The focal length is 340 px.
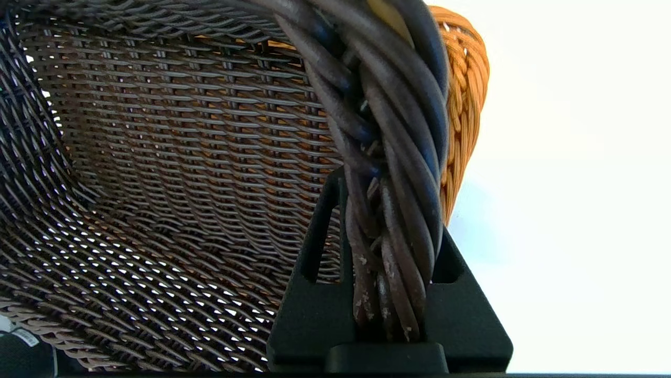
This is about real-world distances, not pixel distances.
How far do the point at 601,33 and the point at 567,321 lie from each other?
216 mm

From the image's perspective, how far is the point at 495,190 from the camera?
271mm

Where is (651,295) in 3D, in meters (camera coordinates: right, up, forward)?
(0.230, -0.076, 0.246)

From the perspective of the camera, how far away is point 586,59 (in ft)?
0.772

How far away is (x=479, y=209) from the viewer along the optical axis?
278 mm

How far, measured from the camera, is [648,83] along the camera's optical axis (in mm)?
226

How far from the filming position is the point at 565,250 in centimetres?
26.1

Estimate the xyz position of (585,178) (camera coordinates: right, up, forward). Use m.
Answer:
(0.184, 0.010, 0.248)

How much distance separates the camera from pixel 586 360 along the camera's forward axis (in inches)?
10.62

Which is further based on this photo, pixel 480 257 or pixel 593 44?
pixel 480 257

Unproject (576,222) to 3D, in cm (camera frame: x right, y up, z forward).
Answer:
(18.3, -2.3, 25.5)

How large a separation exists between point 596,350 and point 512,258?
9.4 cm

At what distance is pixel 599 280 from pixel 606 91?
0.459ft

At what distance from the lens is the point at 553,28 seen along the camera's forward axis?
23.9 cm

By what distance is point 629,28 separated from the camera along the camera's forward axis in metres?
0.225

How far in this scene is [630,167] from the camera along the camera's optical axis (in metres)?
0.237

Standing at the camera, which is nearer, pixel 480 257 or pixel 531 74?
pixel 531 74

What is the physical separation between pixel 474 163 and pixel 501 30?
100 millimetres

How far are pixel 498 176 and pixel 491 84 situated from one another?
72mm

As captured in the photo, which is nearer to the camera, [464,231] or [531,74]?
[531,74]

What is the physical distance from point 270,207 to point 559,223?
0.220m
